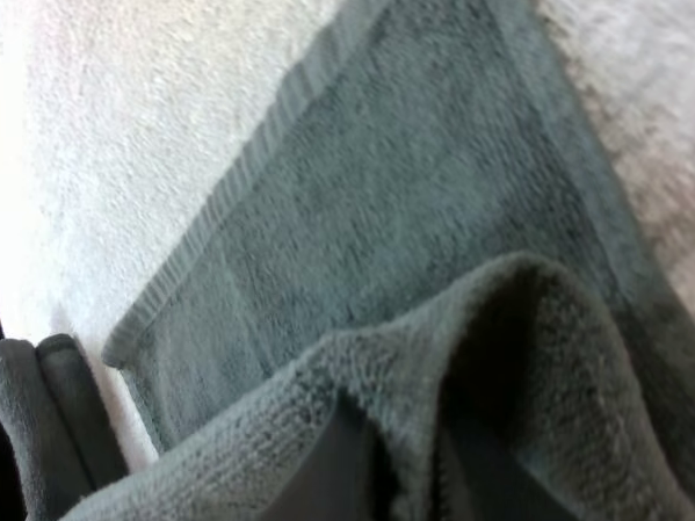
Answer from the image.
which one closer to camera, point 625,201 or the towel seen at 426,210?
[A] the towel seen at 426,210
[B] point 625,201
B

